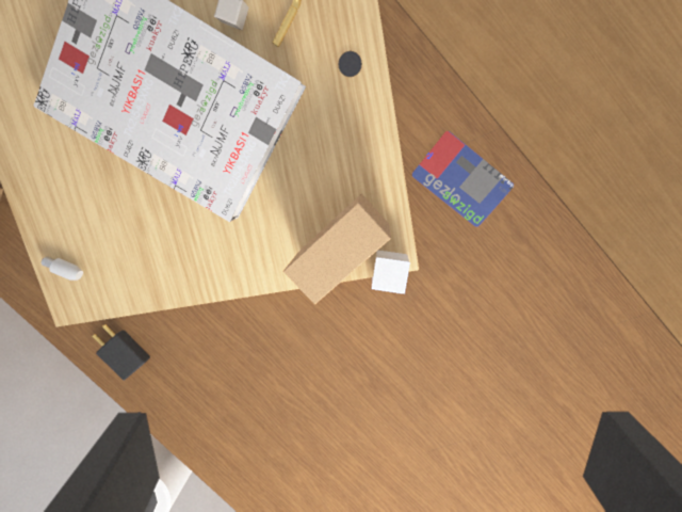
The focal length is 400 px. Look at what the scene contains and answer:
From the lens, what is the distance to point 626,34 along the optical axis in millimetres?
1143

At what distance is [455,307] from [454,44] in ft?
3.403

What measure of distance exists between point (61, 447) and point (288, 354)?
16.29 inches

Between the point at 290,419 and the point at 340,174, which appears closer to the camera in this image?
the point at 340,174

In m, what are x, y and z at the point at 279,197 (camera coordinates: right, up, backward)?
(-0.063, 0.060, -0.415)

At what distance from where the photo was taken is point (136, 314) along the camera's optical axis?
0.464m

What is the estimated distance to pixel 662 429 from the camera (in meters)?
0.444

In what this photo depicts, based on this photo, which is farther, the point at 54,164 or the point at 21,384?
the point at 21,384

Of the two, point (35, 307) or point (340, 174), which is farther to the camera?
point (35, 307)

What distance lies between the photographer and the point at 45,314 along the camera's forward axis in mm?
478

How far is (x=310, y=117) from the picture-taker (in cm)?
39.3

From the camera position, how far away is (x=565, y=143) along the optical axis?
122.8cm

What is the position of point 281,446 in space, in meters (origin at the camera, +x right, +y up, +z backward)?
(-0.072, -0.233, -0.494)

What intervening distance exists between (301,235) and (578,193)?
115.8 cm

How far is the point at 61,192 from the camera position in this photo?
0.435m

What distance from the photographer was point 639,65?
1159 mm

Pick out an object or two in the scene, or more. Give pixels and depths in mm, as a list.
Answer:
- plug (122, 353): 462 mm
- card (463, 179): 397 mm
- book (168, 97): 375 mm
- block (390, 271): 391 mm
- cube (231, 13): 357 mm
- coin (350, 64): 376 mm

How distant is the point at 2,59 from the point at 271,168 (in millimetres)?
290
